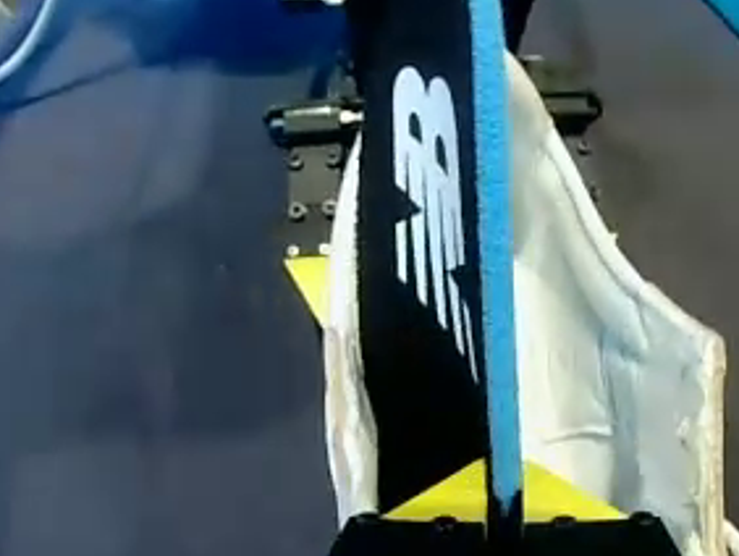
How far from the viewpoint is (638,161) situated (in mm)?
260

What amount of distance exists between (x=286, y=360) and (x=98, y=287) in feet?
0.383

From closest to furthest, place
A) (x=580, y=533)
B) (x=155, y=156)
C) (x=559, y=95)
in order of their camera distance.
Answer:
(x=580, y=533) < (x=559, y=95) < (x=155, y=156)

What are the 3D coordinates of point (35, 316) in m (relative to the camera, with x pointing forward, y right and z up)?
(0.262, -0.186, -0.021)

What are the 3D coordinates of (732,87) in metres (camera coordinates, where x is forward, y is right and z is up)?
(0.282, 0.226, 0.124)

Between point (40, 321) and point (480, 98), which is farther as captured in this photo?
point (40, 321)

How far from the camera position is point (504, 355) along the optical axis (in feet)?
0.302

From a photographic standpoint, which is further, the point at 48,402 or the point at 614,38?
the point at 614,38

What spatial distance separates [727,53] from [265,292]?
0.334 meters

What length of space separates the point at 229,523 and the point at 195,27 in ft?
1.102

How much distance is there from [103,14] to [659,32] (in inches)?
18.00

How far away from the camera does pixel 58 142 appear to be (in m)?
0.330

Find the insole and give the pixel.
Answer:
(428,245)

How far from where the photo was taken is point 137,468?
8.48 inches

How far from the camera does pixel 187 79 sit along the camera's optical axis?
33.8cm

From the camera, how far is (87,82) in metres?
0.360

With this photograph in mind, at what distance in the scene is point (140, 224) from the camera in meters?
0.280

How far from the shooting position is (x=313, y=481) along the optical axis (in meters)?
0.205
